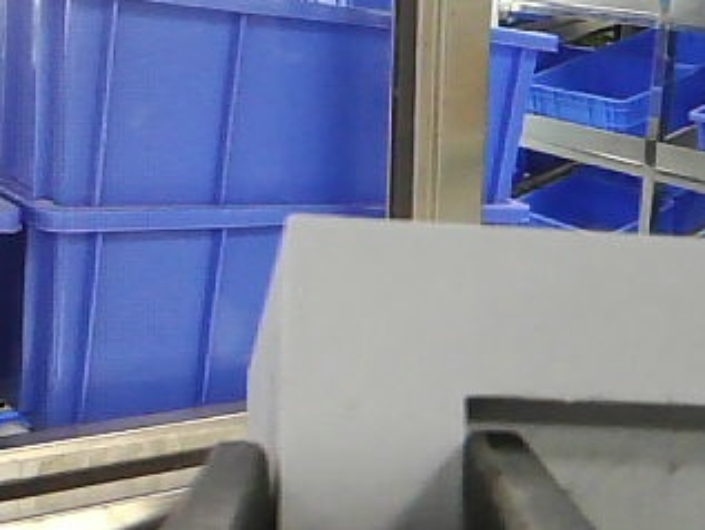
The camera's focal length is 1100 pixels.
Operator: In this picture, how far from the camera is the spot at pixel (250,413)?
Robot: about 5.7 in
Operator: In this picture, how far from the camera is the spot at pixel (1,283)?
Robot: about 32.4 in
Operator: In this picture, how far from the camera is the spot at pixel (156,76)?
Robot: about 30.4 in
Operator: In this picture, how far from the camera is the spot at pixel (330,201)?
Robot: about 34.8 in
